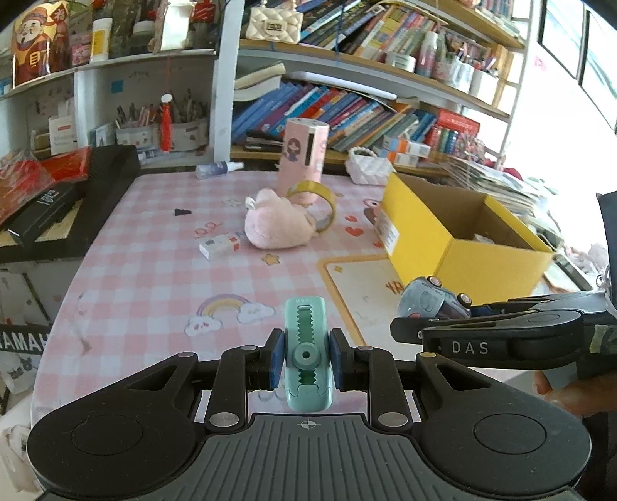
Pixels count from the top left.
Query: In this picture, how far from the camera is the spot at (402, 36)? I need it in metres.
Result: Its depth is about 0.603 m.
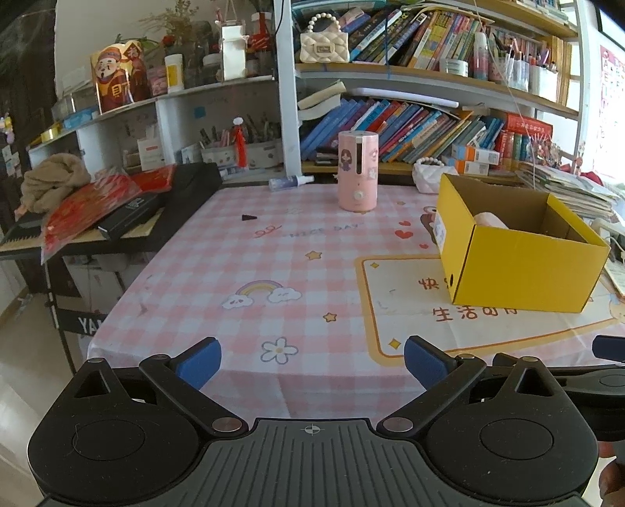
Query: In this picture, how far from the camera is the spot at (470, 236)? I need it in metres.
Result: Its depth is about 0.301 m.
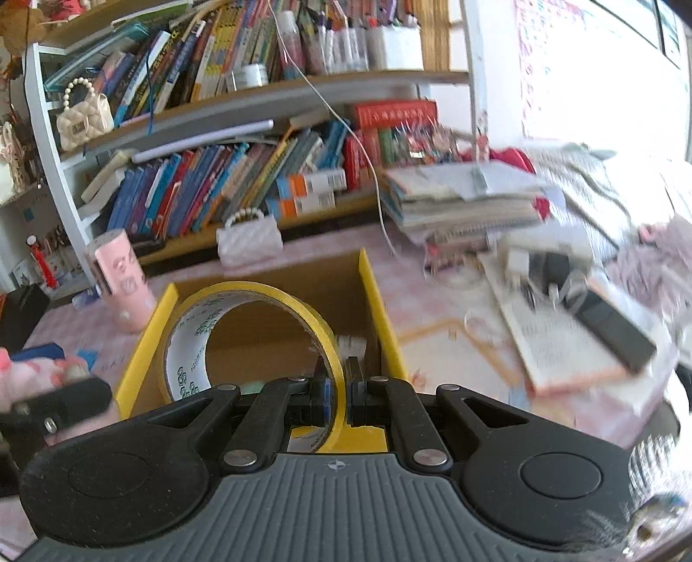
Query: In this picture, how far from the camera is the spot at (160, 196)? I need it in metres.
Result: Its depth is about 0.633 m.
